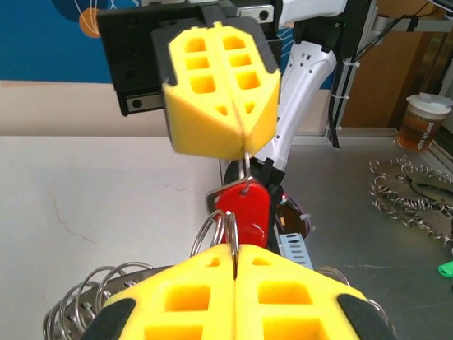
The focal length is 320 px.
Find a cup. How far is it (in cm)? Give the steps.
Pixel: (427, 109)
Endpoints: (416, 151), (431, 94)
Size in pixels = √((431 - 416)² + (151 - 94)²) = 59 px
Physical size ≈ 14.3 cm
Distance = focal length · physical size / size in pixels = 320 · 14.3 / 59 = 77.6 cm
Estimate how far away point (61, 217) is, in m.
0.56
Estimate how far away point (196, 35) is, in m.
0.15
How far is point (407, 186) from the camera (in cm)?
67.0
